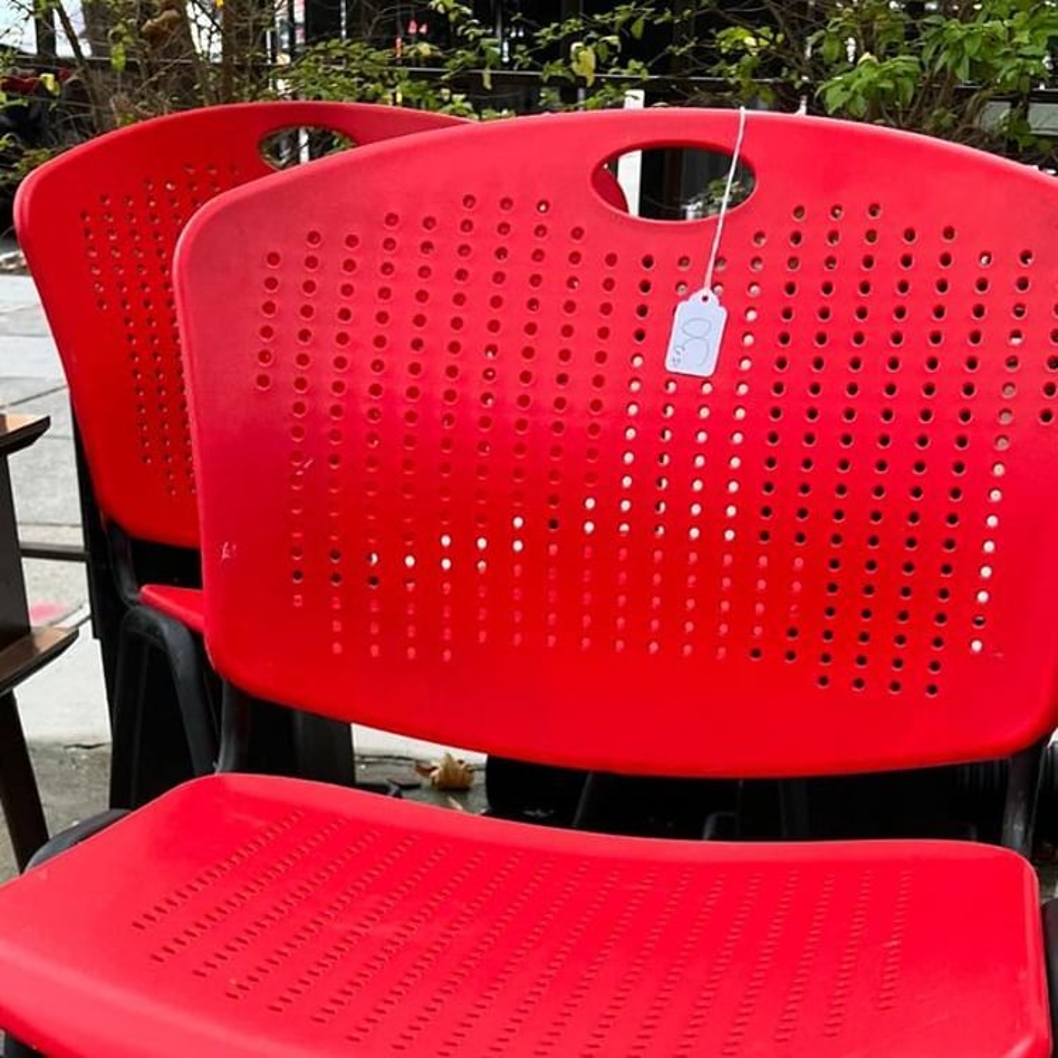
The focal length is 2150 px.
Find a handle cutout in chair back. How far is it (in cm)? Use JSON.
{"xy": [682, 181], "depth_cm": 117.7}
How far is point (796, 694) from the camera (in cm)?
61.7
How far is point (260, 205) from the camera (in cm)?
62.1
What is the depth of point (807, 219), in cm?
60.4
